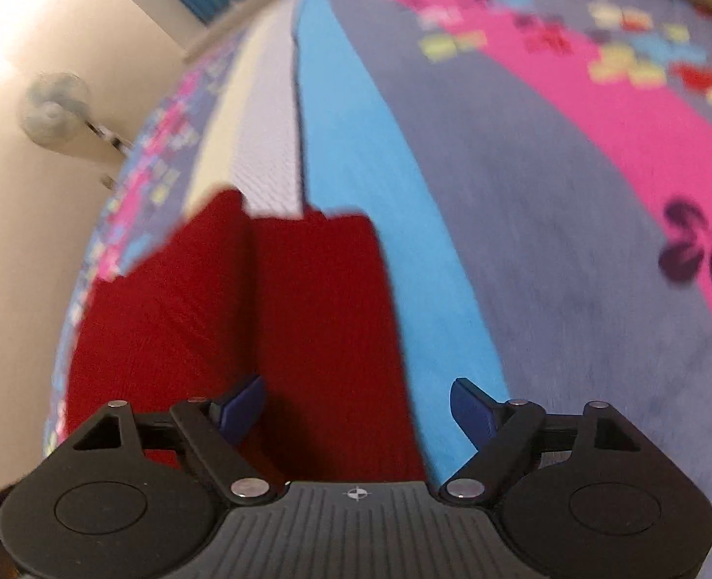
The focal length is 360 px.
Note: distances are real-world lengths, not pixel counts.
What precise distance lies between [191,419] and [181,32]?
2337 millimetres

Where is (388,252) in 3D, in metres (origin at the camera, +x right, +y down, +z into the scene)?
(0.021, -0.023, 0.232)

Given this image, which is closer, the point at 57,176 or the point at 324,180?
the point at 324,180

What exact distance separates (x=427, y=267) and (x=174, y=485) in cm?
18.3

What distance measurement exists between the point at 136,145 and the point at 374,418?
4.015 ft

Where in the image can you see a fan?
(52,107)

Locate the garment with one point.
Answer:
(275, 310)

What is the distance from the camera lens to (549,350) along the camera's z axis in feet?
0.510

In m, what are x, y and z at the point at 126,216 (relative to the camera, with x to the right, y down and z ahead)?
(-0.468, -0.150, 0.632)

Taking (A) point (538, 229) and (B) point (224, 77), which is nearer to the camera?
(A) point (538, 229)

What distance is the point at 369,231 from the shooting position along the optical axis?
24.2cm

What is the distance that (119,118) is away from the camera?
5.310ft

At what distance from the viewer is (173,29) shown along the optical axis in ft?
4.823

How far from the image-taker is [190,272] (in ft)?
0.655

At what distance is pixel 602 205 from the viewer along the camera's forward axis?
0.563 feet

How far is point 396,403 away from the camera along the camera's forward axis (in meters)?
0.173

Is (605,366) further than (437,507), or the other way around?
(605,366)

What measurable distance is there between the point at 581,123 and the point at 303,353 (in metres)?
0.241

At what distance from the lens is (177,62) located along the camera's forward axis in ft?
5.038
